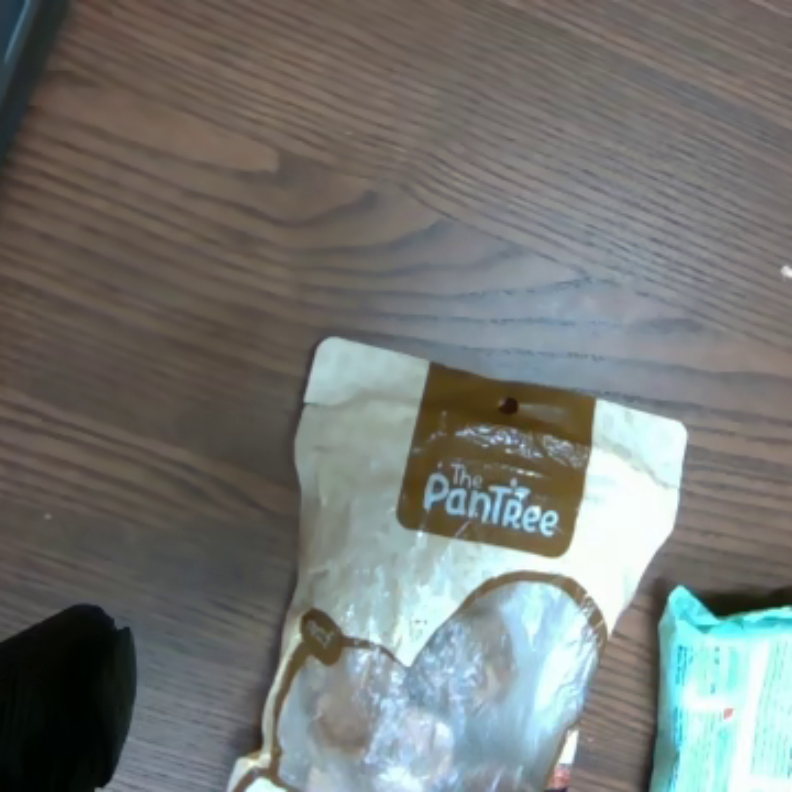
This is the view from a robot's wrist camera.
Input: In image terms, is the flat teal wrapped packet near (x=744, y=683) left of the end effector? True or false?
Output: false
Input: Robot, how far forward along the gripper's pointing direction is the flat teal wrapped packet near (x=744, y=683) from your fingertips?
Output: 13.8 cm
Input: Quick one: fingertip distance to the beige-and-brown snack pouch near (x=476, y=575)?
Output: 17.6 cm
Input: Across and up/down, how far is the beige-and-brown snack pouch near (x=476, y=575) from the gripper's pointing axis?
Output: right 0.4 cm, down 10.6 cm
